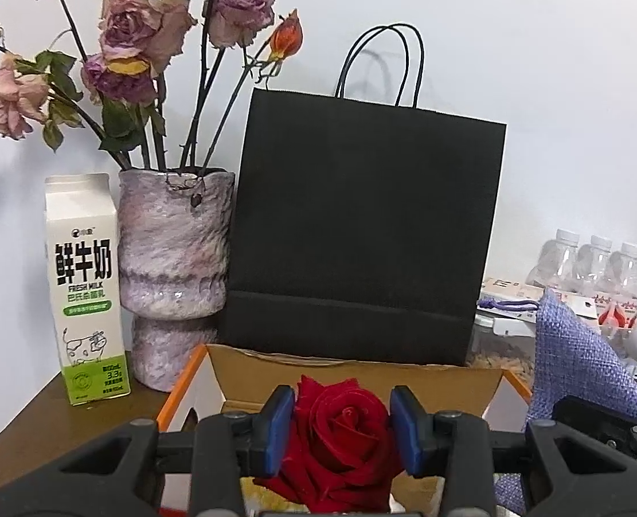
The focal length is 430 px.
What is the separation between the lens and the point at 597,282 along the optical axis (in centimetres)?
50.2

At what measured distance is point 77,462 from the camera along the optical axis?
0.239ft

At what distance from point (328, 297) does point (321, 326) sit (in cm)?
3.1

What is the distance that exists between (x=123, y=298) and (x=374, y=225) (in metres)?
0.261

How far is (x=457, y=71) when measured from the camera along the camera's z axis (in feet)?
1.546

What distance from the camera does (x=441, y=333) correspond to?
417 millimetres

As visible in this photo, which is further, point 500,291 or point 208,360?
point 500,291

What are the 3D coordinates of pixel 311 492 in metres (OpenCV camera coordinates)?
(-0.003, 0.073, 0.121)

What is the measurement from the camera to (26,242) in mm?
516

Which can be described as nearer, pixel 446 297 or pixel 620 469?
pixel 620 469

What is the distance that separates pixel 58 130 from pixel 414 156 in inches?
13.08

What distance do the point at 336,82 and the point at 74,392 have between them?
449 millimetres

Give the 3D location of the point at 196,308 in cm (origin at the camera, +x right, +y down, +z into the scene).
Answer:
(-12.1, 4.8, 41.1)

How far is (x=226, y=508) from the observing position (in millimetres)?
61

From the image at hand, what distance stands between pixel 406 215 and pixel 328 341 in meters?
0.146

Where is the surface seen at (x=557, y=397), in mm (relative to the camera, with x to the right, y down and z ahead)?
(106, 61, 163)

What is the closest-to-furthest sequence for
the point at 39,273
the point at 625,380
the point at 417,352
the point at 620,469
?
the point at 620,469 < the point at 625,380 < the point at 417,352 < the point at 39,273

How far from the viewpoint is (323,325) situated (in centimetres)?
42.0

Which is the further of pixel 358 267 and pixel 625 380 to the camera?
pixel 358 267

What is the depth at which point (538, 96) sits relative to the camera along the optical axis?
47.4 cm

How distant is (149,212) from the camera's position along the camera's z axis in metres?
0.381

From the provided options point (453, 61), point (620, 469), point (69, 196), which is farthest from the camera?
point (453, 61)

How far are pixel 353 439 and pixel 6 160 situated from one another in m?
0.626
